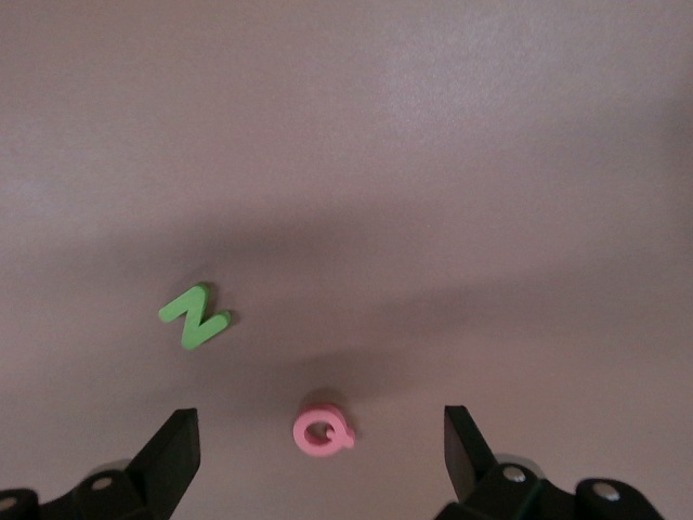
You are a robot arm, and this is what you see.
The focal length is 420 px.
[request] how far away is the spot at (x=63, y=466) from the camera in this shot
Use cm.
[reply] approximately 26.9 cm
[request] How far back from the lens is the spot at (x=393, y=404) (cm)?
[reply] approximately 25.7 cm
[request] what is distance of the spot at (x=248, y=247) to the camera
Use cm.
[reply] approximately 23.4 cm
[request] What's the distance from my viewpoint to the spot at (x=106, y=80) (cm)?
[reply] approximately 21.4 cm
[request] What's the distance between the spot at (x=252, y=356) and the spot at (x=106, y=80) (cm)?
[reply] approximately 16.8 cm
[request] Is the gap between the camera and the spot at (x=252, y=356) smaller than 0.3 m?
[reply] yes
